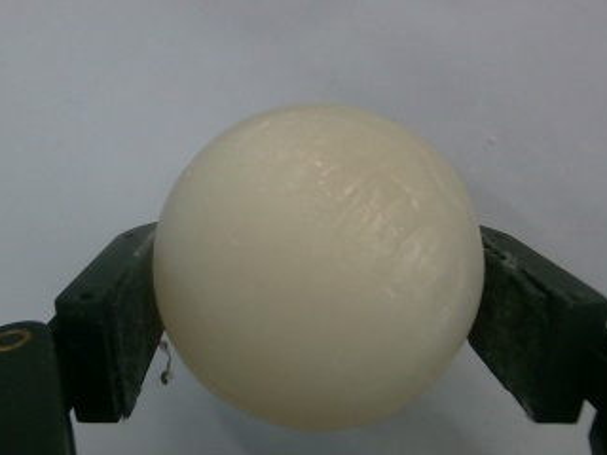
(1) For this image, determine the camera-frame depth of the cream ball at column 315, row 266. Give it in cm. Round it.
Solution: 7 cm
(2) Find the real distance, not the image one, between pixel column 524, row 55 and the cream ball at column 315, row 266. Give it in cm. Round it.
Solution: 13 cm
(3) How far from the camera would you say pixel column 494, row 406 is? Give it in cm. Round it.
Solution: 12 cm
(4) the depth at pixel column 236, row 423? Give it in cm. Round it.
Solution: 12 cm
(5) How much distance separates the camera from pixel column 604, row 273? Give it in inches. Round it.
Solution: 5 in
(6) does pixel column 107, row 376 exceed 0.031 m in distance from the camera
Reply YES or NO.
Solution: YES
